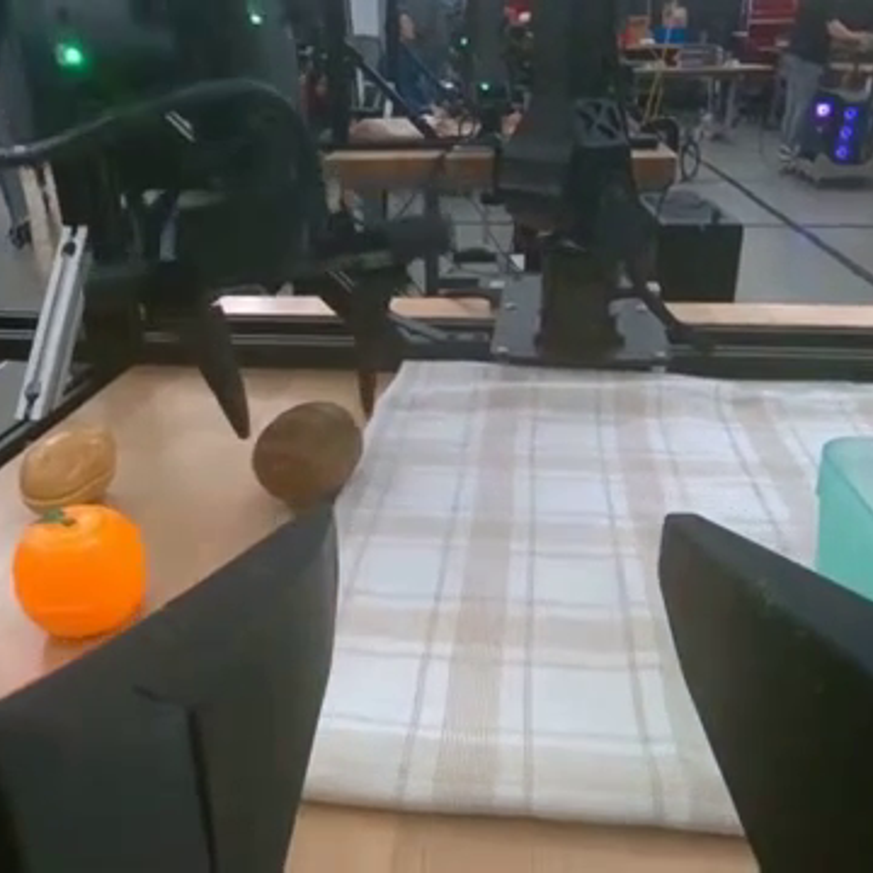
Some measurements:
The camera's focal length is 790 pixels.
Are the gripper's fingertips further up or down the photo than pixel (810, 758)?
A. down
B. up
B
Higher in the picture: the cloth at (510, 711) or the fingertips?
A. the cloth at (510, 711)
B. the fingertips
B
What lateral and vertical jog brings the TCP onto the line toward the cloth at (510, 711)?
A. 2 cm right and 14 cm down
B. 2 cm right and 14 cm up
A
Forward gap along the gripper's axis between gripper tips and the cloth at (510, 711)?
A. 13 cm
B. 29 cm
A
